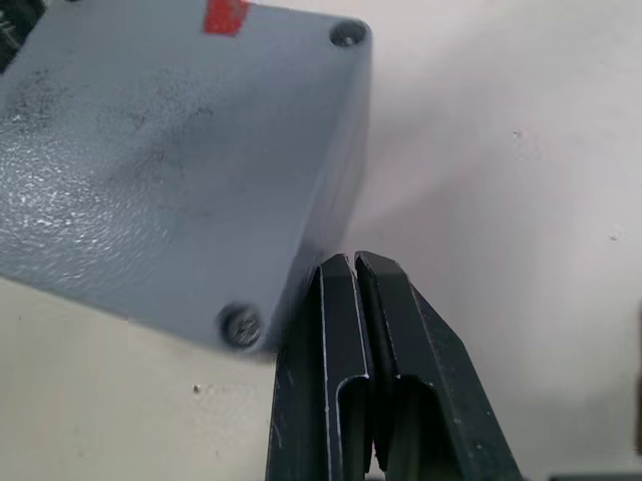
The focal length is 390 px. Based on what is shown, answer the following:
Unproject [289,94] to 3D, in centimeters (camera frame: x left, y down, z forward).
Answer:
(0.6, -3.0, 8.0)

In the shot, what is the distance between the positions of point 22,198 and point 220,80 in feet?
0.151

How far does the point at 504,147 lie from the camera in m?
0.138

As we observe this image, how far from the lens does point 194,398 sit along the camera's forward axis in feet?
0.381

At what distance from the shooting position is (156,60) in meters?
0.086

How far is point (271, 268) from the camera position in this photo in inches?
2.71

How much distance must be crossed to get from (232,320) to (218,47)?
5.9 cm

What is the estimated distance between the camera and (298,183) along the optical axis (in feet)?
0.240

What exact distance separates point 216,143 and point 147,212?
0.062 ft

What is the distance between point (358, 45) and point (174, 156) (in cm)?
4.5

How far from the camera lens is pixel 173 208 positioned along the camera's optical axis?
0.074 metres

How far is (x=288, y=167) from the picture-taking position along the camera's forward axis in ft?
0.245

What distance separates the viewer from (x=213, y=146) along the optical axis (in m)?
0.078

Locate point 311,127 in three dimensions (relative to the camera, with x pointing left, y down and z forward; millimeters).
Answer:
(2, -22, 77)

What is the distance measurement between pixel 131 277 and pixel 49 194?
1.02 inches

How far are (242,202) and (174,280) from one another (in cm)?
1.8

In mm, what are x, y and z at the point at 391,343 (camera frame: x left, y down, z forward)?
(-11, 17, 63)

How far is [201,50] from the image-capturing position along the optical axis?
8.6 centimetres
